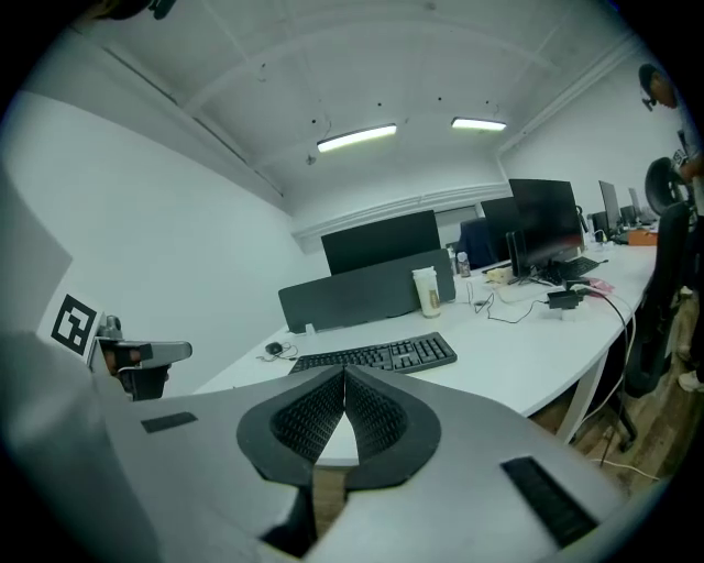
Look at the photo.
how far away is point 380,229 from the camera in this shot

Somewhere near 829 millimetres.

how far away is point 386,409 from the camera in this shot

Somewhere near 66 millimetres.

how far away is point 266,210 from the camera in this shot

Somewhere near 2609 millimetres.

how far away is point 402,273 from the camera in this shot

Somewhere near 709 millimetres.

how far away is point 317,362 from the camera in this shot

Somewhere near 465 millimetres.

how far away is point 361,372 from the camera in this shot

Somewhere near 94 millimetres.

